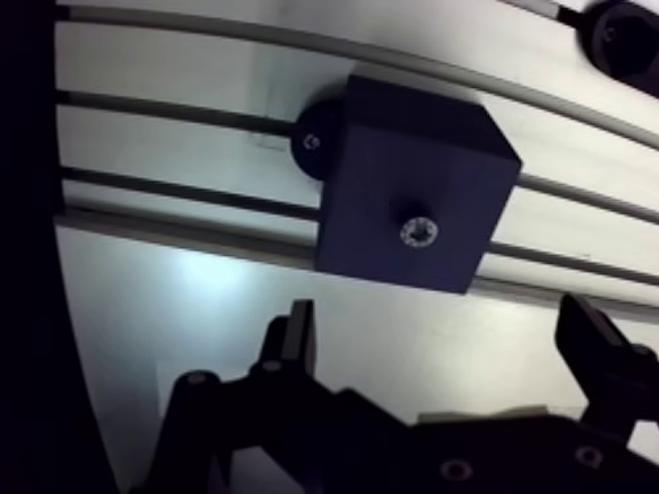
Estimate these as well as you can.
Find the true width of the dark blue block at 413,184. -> 7.6 cm
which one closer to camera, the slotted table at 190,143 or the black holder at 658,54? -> the black holder
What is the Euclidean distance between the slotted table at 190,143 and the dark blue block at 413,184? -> 13.4 cm
